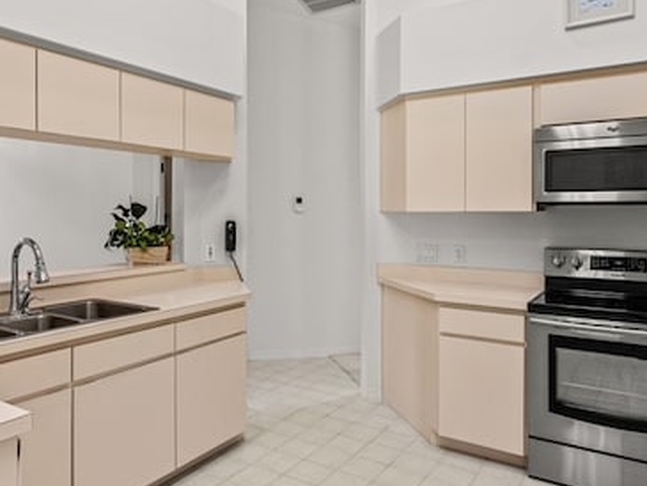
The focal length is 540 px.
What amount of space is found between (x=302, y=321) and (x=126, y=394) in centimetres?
285

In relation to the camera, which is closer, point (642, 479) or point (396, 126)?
point (642, 479)

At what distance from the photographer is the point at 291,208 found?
497 centimetres

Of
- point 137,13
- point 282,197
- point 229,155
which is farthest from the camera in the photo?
point 282,197

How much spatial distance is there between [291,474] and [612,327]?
1.69 metres

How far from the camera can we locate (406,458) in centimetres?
302

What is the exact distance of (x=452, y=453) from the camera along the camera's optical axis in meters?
3.12

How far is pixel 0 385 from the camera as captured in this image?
177 cm

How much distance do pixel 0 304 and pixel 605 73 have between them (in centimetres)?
318

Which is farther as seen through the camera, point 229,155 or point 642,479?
point 229,155

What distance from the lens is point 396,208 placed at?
361 centimetres

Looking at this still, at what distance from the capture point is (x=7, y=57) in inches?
85.8

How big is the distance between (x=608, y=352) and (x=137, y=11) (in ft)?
9.52

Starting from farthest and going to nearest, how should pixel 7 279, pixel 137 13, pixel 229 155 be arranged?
pixel 229 155
pixel 137 13
pixel 7 279

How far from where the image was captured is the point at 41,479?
1915mm

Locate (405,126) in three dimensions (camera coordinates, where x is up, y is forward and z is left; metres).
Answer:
(0.74, 3.48, -0.50)

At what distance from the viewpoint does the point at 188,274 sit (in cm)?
334

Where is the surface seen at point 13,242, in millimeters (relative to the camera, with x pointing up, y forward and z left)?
(10, 5385, 3289)

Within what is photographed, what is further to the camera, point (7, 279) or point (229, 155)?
point (229, 155)

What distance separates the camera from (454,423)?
3.07 m

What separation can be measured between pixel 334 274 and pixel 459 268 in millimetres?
1679

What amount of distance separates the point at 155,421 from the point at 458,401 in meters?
1.63

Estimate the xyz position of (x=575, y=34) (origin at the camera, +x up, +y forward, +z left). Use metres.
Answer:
(1.09, 2.94, -1.30)
